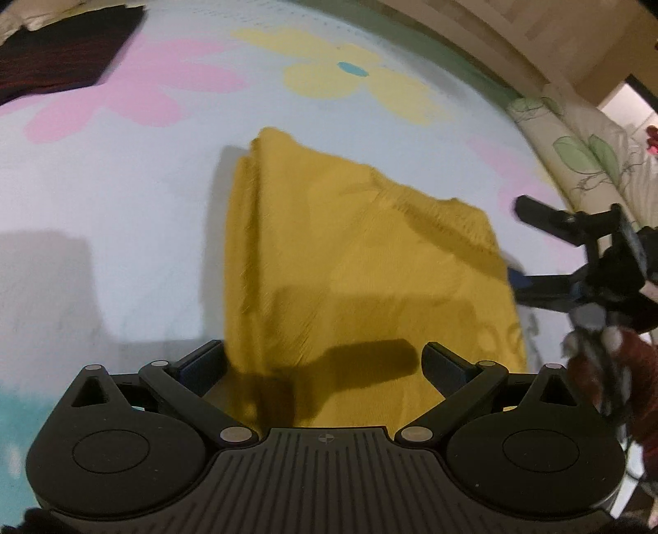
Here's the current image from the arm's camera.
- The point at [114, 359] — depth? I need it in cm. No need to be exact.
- approx. 11 cm
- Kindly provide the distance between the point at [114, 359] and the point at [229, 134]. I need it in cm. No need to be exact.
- approx. 19 cm
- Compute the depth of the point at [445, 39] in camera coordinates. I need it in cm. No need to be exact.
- approx. 75 cm
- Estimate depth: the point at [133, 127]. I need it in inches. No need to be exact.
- approx. 7 in
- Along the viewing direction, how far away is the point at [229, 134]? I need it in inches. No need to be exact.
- approx. 9 in
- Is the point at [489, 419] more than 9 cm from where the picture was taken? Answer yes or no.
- no
